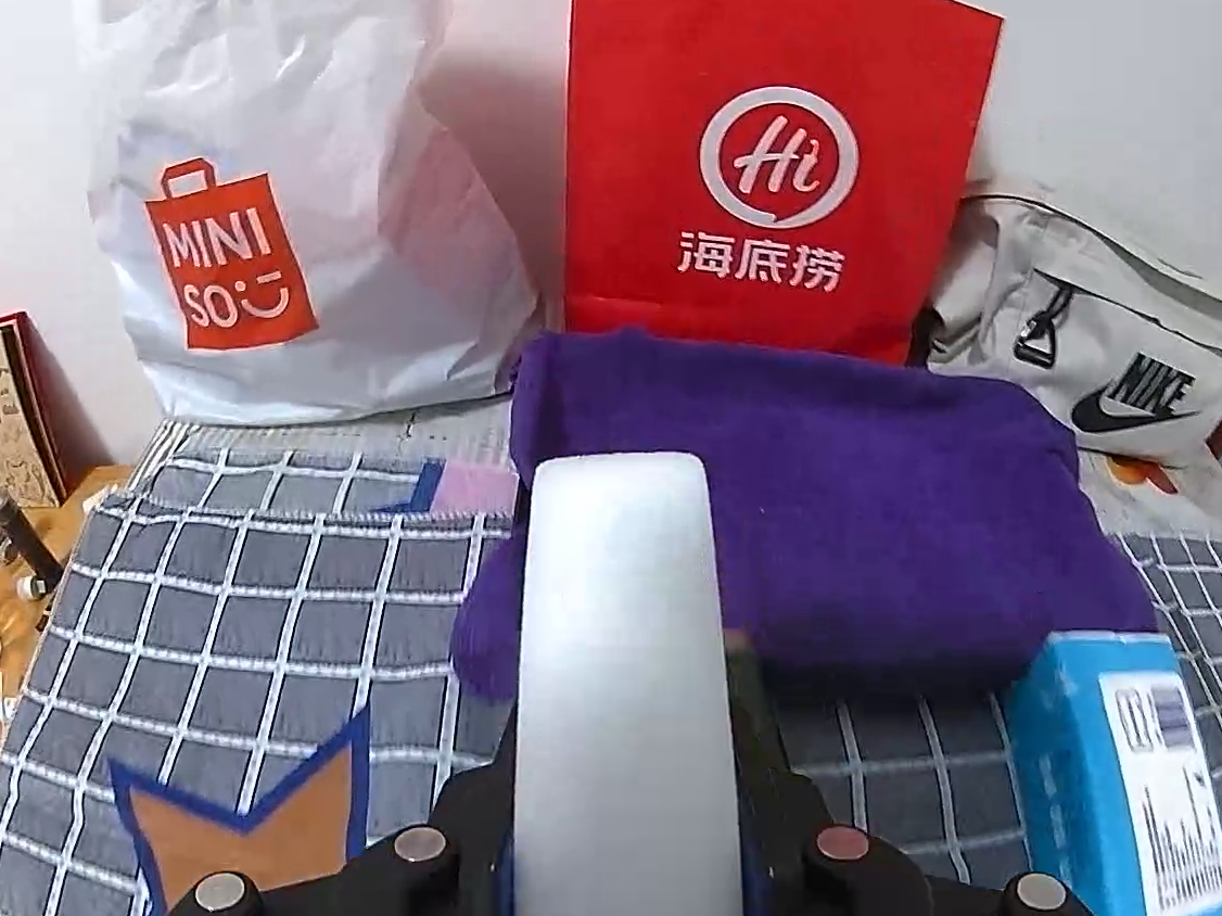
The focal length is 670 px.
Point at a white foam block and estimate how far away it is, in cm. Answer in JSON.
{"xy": [623, 816], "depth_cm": 8.4}
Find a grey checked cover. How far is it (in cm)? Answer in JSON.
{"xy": [321, 615], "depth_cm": 28.8}
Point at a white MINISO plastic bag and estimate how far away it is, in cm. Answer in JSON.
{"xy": [309, 247], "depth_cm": 25.3}
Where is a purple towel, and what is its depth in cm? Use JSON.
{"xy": [906, 526], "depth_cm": 35.4}
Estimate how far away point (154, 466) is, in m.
0.333
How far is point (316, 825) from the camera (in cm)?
22.6
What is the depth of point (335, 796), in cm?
23.6
